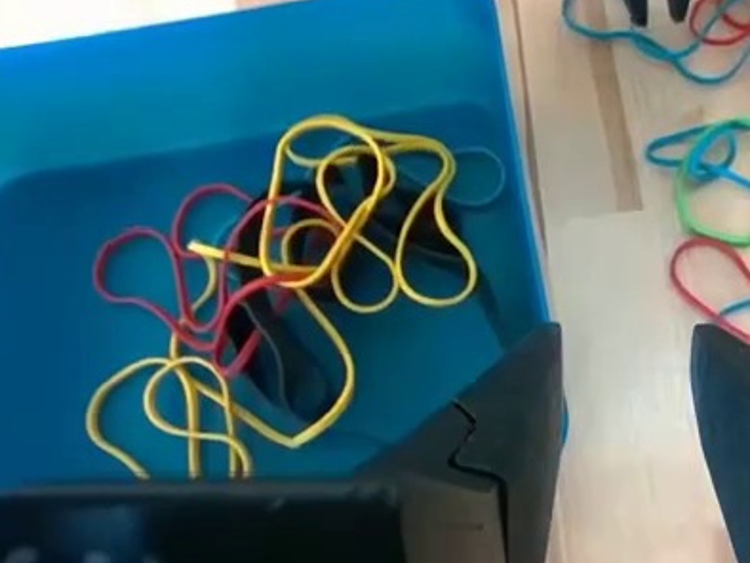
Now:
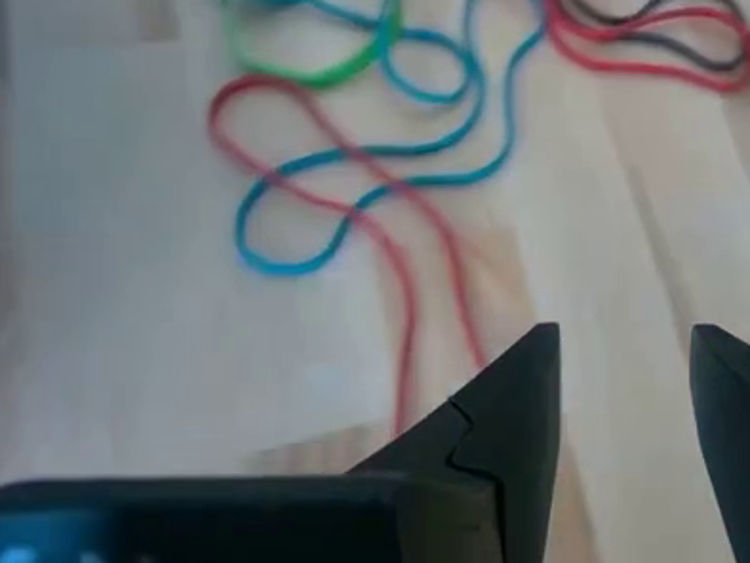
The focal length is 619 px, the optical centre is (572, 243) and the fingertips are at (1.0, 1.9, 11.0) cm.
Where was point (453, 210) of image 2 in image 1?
out of view
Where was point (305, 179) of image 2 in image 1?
[740, 321]
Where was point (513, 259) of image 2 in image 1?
out of view
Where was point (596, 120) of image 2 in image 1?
out of view
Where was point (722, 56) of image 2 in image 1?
out of view
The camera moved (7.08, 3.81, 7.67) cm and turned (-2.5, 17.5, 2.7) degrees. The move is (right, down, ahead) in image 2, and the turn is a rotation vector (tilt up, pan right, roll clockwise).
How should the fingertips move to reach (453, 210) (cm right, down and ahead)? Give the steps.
Match in image 1: out of view, so can't triangulate
Depth ≈ 19.2 cm
Right of the camera = (x − centre x) × depth ÷ focal length = (453 − 572) × 19.2 ÷ 619 = -3.7 cm
Down from the camera = (y − centre y) × depth ÷ focal length = (210 − 243) × 19.2 ÷ 619 = -1.0 cm
From the fingertips = (right, down, depth) − fingertips = (-3.7, -1.0, 19.2) − (1.0, 1.9, 11.0) = (-4.7, -2.9, 8.2) cm
Is that point where the fingertips would close? no
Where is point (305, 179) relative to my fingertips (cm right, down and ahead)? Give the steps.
Match in image 1: (740, 321)
Lens distortion: small
Corrected for the turn = (740, 321) rotated by (2.5, -17.5, -2.7) degrees = (549, 288)
Disparity in x = 549 − 305 = 244 px
Pixels from centre = 549 − 572 = -23 px
Depth = (focal length × move right − pixels from centre × move ahead) ÷ disparity = (619 × 7.08 − (-23) × 7.67) ÷ 244 = (4382.52 − (-176.41)) ÷ 244 = 4558.93 ÷ 244 = 18.7 cm
Right of the camera = (x − centre x) × depth ÷ focal length = (305 − 572) × 18.7 ÷ 619 = -8.1 cm
Down from the camera = (y − centre y) × depth ÷ focal length = (179 − 243) × 18.7 ÷ 619 = -1.9 cm
From the fingertips = (right, down, depth) − fingertips = (-8.1, -1.9, 18.7) − (1.0, 1.9, 11.0) = (-9.1, -3.8, 7.7) cm
Is that point where the fingertips would close? no
